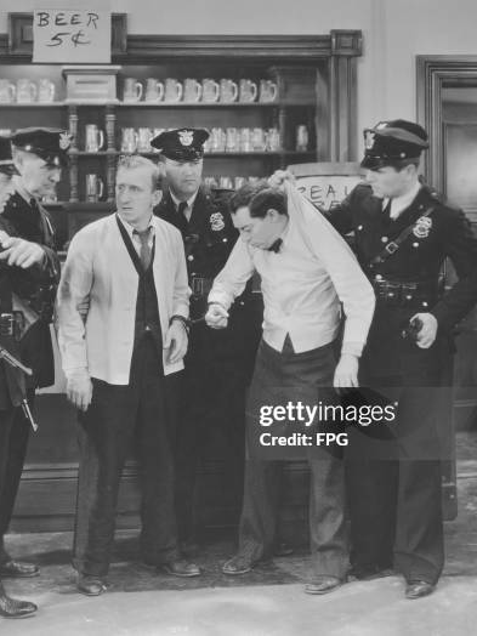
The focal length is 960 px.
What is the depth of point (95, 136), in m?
5.559
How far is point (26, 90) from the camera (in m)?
5.523
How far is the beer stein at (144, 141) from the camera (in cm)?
556.2
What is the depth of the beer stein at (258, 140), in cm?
558.2
